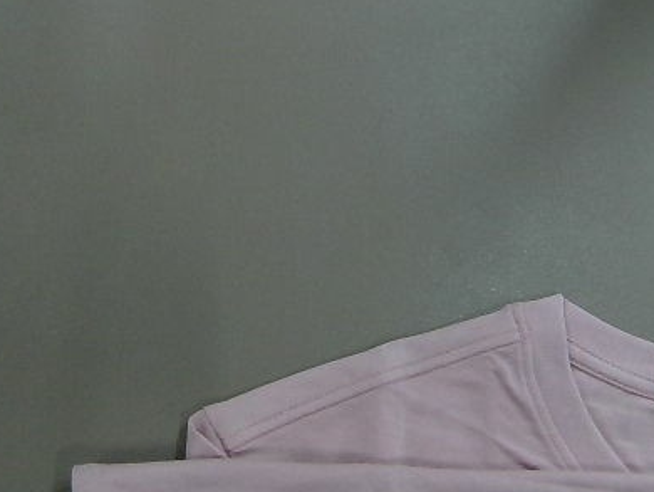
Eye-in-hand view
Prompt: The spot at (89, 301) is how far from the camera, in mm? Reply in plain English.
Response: Maybe 288 millimeters.

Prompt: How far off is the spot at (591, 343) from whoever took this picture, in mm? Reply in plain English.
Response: The spot at (591, 343) sits about 327 millimeters away.

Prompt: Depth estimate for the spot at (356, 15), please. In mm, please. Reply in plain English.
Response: It's 367 millimeters away.

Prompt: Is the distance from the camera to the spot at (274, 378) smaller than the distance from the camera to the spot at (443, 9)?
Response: yep

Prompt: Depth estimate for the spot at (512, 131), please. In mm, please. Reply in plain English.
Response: Around 360 millimeters.

